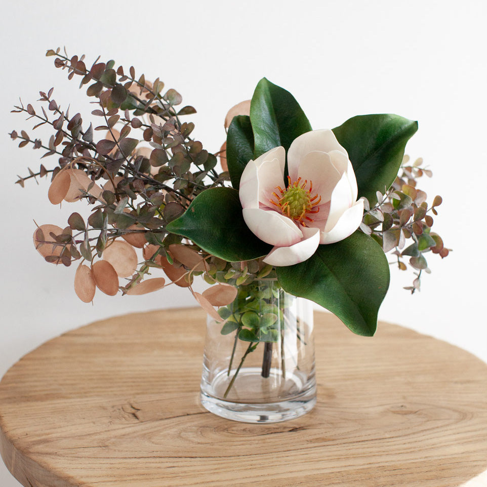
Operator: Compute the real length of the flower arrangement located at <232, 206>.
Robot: I'd put the flower arrangement located at <232, 206> at 439 millimeters.
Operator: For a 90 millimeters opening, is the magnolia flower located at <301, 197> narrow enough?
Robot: nope
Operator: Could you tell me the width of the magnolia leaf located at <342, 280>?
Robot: About 80 millimeters.
